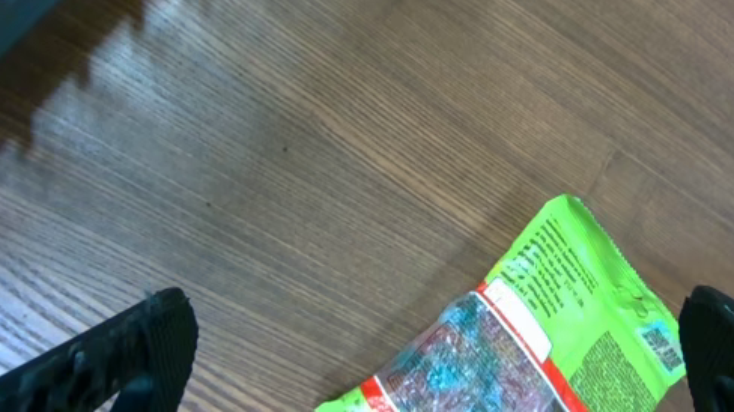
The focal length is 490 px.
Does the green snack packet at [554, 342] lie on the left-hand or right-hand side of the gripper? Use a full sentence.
The green snack packet at [554, 342] lies to the gripper's right.
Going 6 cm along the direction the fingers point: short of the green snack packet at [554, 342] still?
Yes.
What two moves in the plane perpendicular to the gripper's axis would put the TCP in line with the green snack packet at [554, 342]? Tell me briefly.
You'd move 6.1 cm right and 13.6 cm down.
